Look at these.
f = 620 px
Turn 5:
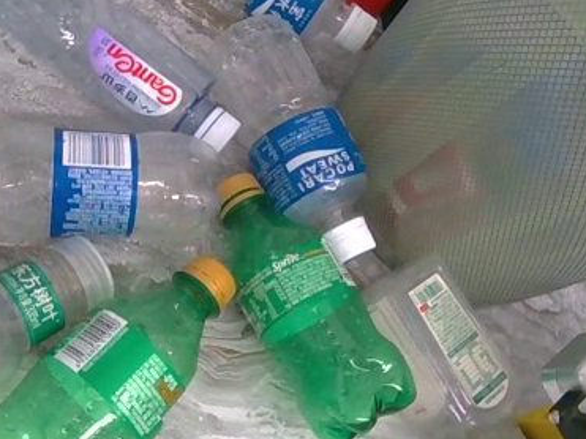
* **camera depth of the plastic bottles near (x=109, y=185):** 308 millimeters
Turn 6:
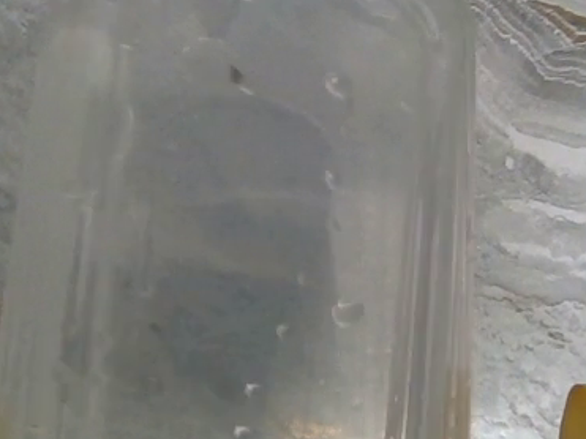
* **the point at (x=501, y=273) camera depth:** 146 millimeters
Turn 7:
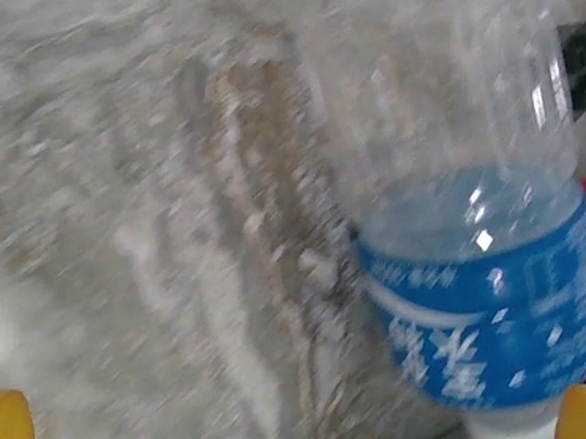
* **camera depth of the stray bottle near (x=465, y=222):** 150 millimeters
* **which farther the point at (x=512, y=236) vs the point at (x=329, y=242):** the point at (x=329, y=242)
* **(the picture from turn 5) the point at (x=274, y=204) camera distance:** 376 millimeters
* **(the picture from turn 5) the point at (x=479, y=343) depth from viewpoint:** 359 millimeters
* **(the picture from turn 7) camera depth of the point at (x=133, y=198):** 145 millimeters
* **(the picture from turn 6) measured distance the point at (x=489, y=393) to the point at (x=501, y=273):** 28 millimeters
